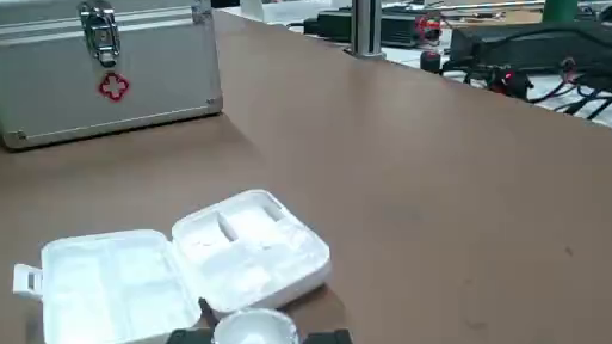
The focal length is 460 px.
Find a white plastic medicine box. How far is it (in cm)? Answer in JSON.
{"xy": [115, 292], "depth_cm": 25.9}
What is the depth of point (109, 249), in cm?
29.4
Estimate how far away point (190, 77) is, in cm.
54.0
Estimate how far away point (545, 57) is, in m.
0.679
